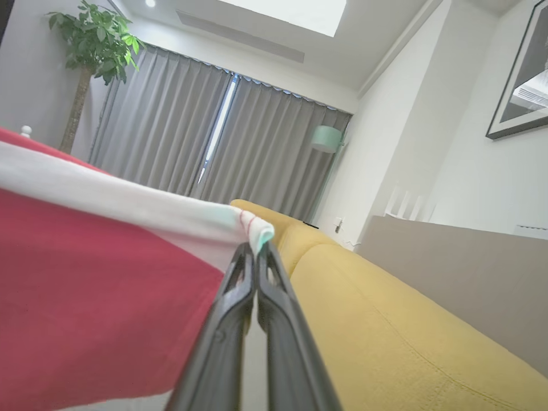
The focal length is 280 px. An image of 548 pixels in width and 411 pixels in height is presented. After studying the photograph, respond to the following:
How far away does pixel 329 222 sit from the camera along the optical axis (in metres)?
2.522

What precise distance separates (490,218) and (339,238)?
0.968 m

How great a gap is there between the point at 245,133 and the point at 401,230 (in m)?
2.670

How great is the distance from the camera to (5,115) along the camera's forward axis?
2.290 m

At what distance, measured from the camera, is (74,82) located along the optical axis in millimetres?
2911

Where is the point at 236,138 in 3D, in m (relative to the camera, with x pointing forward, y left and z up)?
(3.533, 0.474, 0.820)

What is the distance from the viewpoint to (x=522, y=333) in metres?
0.539

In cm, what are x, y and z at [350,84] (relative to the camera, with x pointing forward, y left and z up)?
(346.8, -88.3, 141.2)

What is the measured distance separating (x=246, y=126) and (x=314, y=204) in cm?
127.8

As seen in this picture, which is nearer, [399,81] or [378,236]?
[378,236]

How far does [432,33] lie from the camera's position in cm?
176.3

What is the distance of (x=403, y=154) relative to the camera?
63.28 inches

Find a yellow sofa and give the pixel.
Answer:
(401, 331)

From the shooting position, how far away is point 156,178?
3514 millimetres

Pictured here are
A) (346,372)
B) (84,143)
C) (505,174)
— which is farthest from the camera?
(84,143)

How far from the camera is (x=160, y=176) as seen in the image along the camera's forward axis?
351.6 centimetres

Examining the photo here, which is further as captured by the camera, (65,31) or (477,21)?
(65,31)

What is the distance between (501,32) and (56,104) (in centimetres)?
363.2
